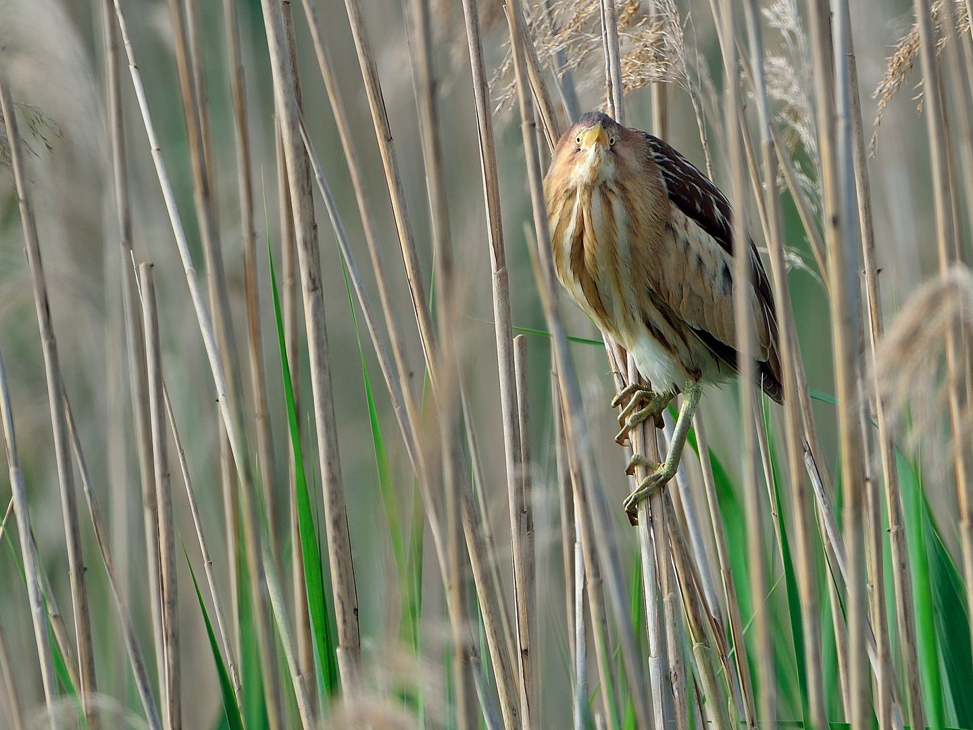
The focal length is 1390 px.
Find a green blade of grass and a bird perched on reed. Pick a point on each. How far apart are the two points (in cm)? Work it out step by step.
Green blade of grass: at (305, 521), depth ≈ 78.5 cm
Bird perched on reed: at (652, 272), depth ≈ 88.0 cm
Offset in the image plane ≈ 25.4 cm
Depth offset = 88.0 - 78.5 = 9.5 cm
Total distance = √(offset in the image plane² + depth offset²) = √(25.4² + 9.5²) = 27.1 cm
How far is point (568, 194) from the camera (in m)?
0.876
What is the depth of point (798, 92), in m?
0.910
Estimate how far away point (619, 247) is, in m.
0.873
